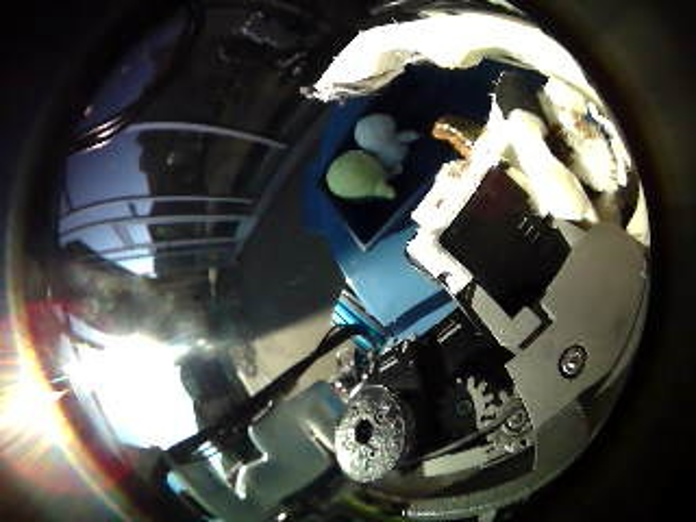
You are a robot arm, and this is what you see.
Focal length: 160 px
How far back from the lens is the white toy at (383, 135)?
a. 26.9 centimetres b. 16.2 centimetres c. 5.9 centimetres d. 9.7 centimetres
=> a
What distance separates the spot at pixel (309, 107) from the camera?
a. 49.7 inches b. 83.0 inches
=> a
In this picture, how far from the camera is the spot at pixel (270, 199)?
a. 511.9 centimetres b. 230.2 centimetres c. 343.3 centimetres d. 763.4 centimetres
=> b
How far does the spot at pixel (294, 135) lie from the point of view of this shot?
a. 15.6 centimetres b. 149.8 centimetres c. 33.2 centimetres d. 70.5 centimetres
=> b
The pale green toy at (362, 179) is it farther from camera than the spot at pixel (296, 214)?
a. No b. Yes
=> a
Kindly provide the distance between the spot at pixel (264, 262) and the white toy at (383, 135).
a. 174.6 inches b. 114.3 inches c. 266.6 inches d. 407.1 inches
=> b
